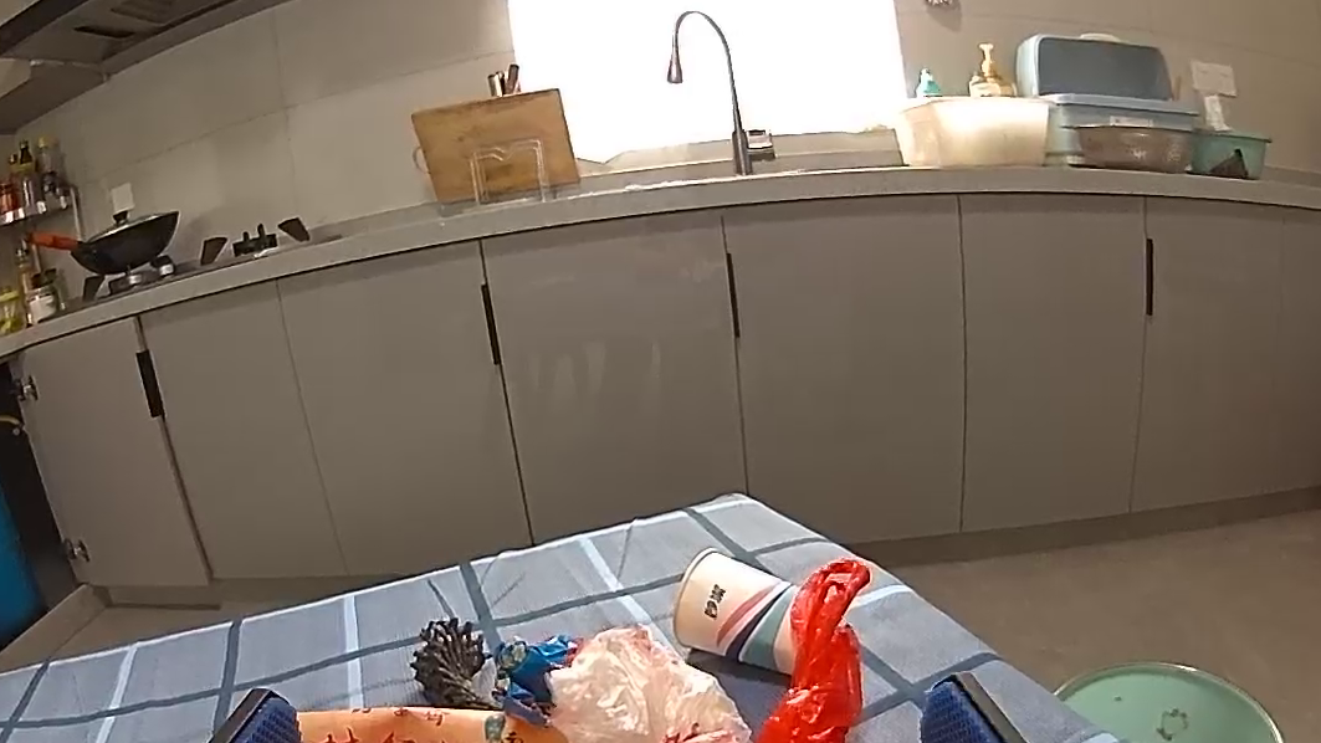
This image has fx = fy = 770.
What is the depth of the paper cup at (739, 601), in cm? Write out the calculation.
Actual size ≈ 6.1 cm
Edges: (726, 660), (748, 564)
Apparent size = √((748 - 726)² + (660 - 564)²) = 98 px
Distance = focal length × actual size / apparent size = 770 × 6.1 / 98 = 47.9 cm
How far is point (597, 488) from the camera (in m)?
1.46
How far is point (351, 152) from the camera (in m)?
1.80
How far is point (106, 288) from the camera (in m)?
1.64
